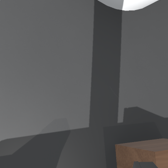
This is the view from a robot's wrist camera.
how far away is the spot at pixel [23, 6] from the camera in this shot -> 18.7 centimetres
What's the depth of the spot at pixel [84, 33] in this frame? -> 20.5 centimetres
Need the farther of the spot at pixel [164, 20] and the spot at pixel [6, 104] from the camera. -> the spot at pixel [164, 20]
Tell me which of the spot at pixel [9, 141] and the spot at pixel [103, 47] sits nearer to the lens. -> the spot at pixel [9, 141]
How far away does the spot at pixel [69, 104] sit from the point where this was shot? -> 19.5 centimetres
